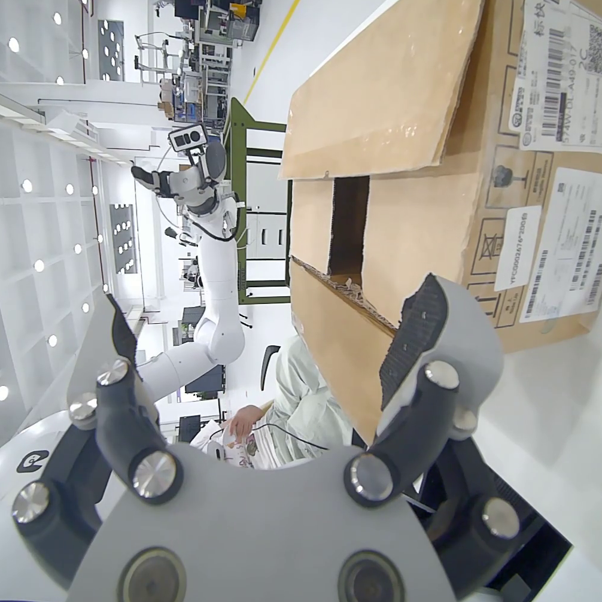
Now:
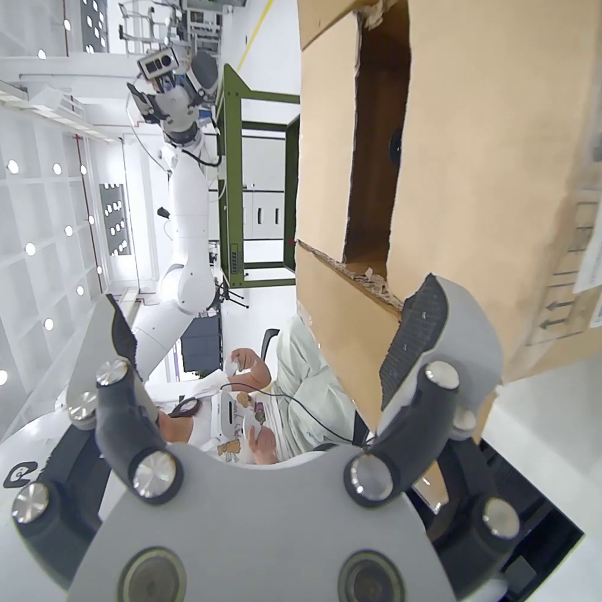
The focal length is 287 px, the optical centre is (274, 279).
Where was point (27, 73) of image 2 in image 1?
[46, 98]
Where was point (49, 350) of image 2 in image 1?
[52, 367]
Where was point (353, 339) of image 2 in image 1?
[336, 341]
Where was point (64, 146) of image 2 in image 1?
[78, 168]
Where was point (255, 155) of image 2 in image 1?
[260, 179]
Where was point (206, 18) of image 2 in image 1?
[217, 51]
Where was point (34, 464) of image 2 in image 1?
[45, 454]
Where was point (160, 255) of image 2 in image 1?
[166, 275]
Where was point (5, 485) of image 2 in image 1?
[18, 471]
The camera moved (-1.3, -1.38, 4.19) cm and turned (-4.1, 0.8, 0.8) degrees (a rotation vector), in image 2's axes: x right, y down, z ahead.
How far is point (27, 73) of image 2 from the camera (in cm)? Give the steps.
Same point in image 1: (46, 98)
Lens distortion: too large to triangulate
Depth ~ 411.7 cm
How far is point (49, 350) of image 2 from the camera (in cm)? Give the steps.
Same point in image 1: (52, 367)
Lens distortion: too large to triangulate
Depth ~ 516.1 cm
